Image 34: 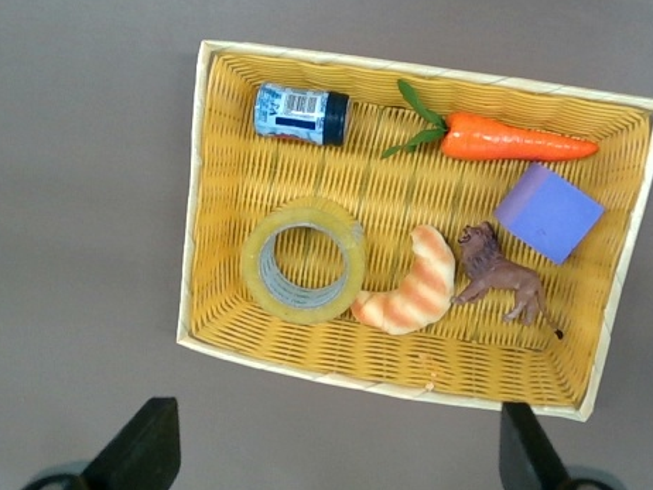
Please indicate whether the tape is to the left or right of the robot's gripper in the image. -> left
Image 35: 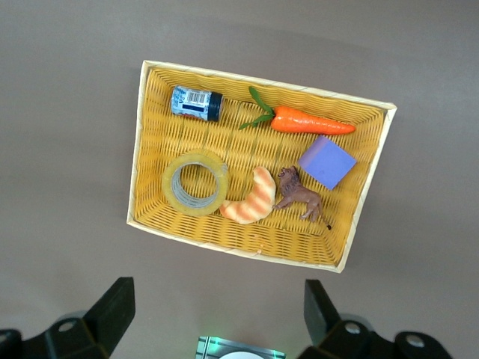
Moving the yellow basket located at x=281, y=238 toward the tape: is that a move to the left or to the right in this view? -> left
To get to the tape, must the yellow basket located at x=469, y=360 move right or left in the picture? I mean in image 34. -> left
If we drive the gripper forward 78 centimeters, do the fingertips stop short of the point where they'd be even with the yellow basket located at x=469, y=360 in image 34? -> no
